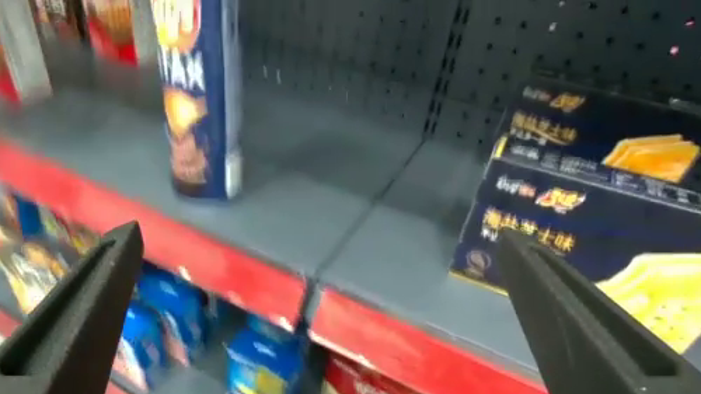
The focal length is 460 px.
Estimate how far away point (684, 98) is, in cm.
38.9
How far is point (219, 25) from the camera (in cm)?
30.5
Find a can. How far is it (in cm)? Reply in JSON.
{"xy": [196, 25], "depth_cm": 30.1}
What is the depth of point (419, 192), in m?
0.434
